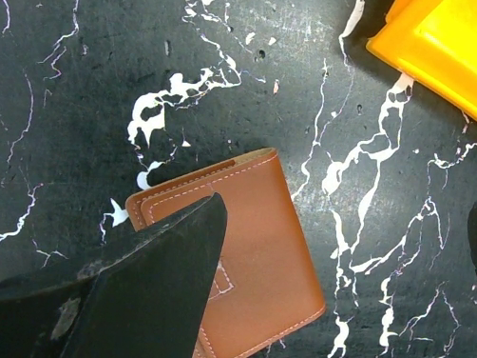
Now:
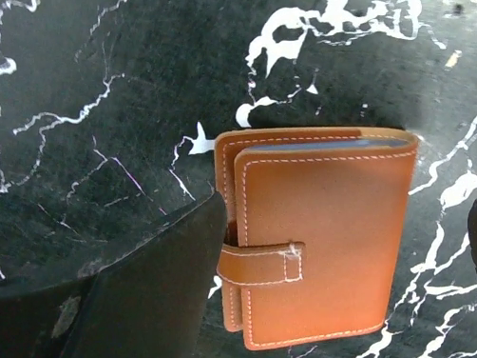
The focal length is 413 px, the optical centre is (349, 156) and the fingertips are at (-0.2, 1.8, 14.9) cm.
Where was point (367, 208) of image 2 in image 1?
[259, 211]
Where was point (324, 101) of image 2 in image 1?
[198, 149]
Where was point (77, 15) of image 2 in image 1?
out of view
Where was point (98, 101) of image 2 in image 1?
[28, 211]
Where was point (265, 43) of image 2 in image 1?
[138, 124]
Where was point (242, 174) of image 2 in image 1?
[150, 217]
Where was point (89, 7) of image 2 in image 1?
[2, 144]
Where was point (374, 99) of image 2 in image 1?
[234, 134]
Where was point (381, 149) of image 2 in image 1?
[248, 162]
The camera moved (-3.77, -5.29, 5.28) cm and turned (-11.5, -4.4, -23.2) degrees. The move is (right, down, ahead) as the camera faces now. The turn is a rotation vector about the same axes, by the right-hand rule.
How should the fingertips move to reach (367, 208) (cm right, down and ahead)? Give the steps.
Match in image 1: (259, 211)
Lens distortion: small
Without the rotation = (259, 211) rotated by (11.5, 4.4, 23.2) degrees = (293, 97)
Parallax in y = 97 − 208 = -111 px
Pixels from centre = 97 − 156 = -59 px
Depth = (focal length × move down − pixels from centre × move ahead) ÷ parallax = (413 × (-5.29) − (-59) × 5.28) ÷ (-111) = (-2184.77 − (-311.52)) ÷ (-111) = -1873.25 ÷ (-111) = 16.9 cm
Right of the camera = (x − centre x) × depth ÷ focal length = (367 − 349) × 16.9 ÷ 413 = 0.7 cm
Down from the camera = (y − centre y) × depth ÷ focal length = (208 − 156) × 16.9 ÷ 413 = 2.1 cm
From the fingertips = (right, down, depth) − fingertips = (0.7, 2.1, 16.9) − (-0.2, 1.8, 14.9) = (0.9, 0.3, 2.0) cm
Is that point where the fingertips would close? maybe
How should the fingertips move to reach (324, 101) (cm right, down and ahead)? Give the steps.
Match in image 1: (198, 149)
Lens distortion: small
Without the rotation = (198, 149) rotated by (11.5, 4.4, 23.2) degrees = (259, 14)
Parallax in y = 14 − 101 = -87 px
Pixels from centre = 14 − 156 = -142 px
Depth = (focal length × move down − pixels from centre × move ahead) ÷ parallax = (413 × (-5.29) − (-142) × 5.28) ÷ (-87) = (-2184.77 − (-749.76)) ÷ (-87) = -1435.01 ÷ (-87) = 16.5 cm
Right of the camera = (x − centre x) × depth ÷ focal length = (324 − 349) × 16.5 ÷ 413 = -1.0 cm
Down from the camera = (y − centre y) × depth ÷ focal length = (101 − 156) × 16.5 ÷ 413 = -2.2 cm
From the fingertips = (right, down, depth) − fingertips = (-1.0, -2.2, 16.5) − (-0.2, 1.8, 14.9) = (-0.8, -4.0, 1.6) cm
Is that point where the fingertips would close? no
